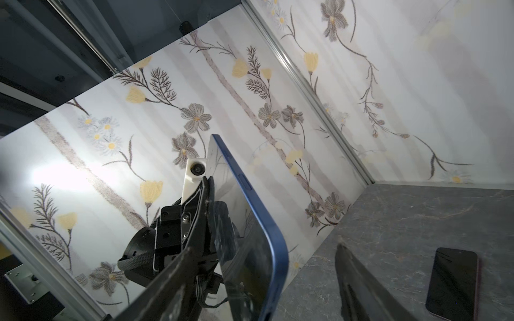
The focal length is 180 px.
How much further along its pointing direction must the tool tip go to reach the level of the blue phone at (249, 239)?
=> 0.005 m.
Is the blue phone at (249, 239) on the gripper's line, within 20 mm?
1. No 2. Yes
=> 2
